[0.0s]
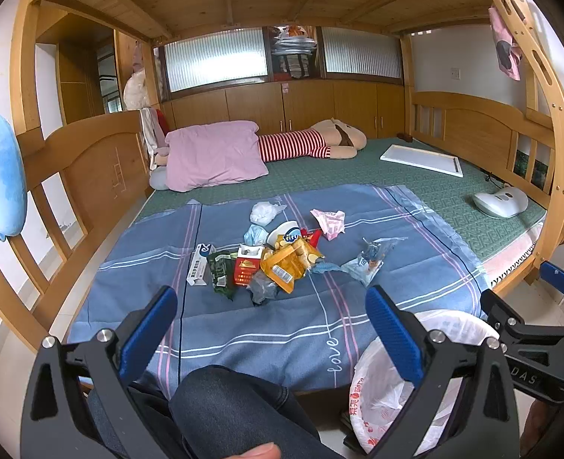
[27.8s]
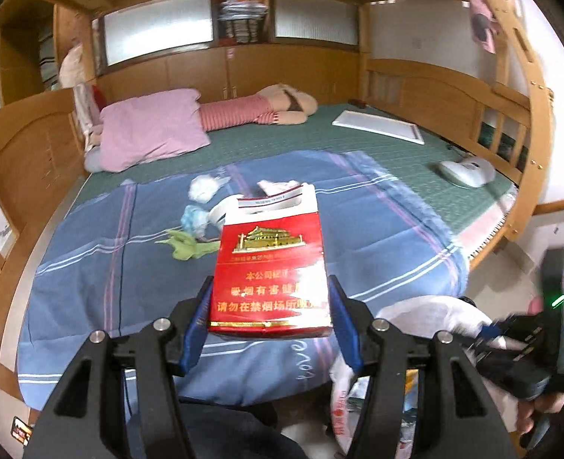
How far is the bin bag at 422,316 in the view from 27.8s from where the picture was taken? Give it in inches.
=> roughly 12.0 inches
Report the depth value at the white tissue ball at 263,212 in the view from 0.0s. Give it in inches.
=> roughly 26.9 inches
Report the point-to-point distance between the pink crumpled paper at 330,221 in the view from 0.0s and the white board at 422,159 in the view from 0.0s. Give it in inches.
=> roughly 39.1 inches
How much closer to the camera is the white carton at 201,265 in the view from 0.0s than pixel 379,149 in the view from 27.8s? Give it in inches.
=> 13.1 inches
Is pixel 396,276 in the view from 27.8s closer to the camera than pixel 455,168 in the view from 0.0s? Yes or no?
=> yes
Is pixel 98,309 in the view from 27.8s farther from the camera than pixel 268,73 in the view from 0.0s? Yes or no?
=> no
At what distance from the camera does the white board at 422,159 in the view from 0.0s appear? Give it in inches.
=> roughly 45.5 inches
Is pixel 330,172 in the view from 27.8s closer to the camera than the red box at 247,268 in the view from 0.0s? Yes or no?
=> no
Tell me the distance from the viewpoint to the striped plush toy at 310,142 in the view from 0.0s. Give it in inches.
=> roughly 49.8 inches
